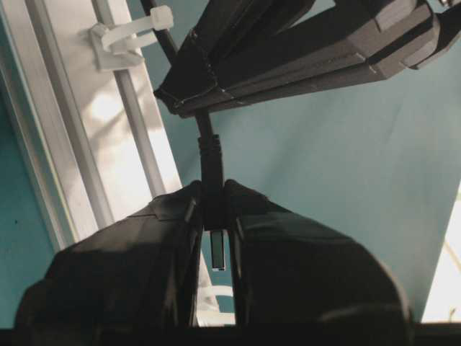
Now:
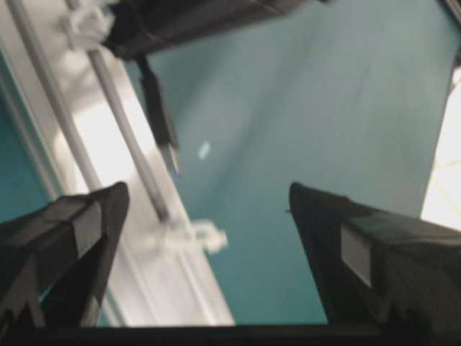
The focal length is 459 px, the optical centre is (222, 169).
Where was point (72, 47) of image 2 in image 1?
[98, 67]
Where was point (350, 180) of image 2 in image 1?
[372, 227]
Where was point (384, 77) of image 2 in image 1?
[411, 117]
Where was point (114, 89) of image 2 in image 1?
[141, 119]
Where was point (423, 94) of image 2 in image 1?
[447, 136]
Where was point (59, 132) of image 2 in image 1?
[75, 168]
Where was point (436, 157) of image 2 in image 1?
[455, 204]
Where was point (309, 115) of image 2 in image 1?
[337, 154]
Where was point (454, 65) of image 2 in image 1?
out of view
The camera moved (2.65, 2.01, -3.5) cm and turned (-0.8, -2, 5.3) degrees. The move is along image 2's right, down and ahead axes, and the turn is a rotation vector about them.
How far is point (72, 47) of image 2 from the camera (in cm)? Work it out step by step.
Match in image 1: (98, 67)
Lens distortion: small
With the camera's turn undone = (98, 67) rotated by (0.8, 2, -5.3) degrees = (106, 72)
Disparity in x = 106 − 72 = 34 px
Pixels from centre = 106 − 222 = -116 px
Depth = (focal length × move right − pixels from centre × move ahead) / disparity = (459 × 2.65 − (-116) × (-3.5)) / 34 = (1216.35 − 406) / 34 = 810.35 / 34 = 23.8 cm
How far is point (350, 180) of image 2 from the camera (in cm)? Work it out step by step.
Match in image 1: (372, 227)
Lens distortion: small
With the camera's turn undone = (372, 227) rotated by (0.8, 2, -5.3) degrees = (394, 206)
Disparity in x = 394 − 350 = 44 px
Pixels from centre = 394 − 222 = 172 px
Depth = (focal length × move right − pixels from centre × move ahead) / disparity = (459 × 2.65 − 172 × (-3.5)) / 44 = (1216.35 − (-602)) / 44 = 1818.35 / 44 = 41.3 cm
